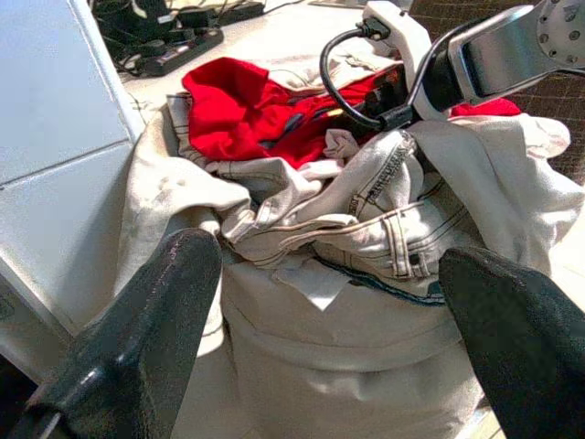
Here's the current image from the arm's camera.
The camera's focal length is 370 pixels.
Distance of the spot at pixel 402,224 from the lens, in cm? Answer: 26.2 centimeters
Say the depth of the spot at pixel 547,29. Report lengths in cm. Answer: 24.1 centimeters
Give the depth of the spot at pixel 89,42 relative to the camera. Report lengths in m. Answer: 0.253 meters
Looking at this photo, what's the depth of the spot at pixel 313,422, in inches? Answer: 14.4 inches
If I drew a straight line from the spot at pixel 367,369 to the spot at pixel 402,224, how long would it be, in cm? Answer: 13.9 centimeters
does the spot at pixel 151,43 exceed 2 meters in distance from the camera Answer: no
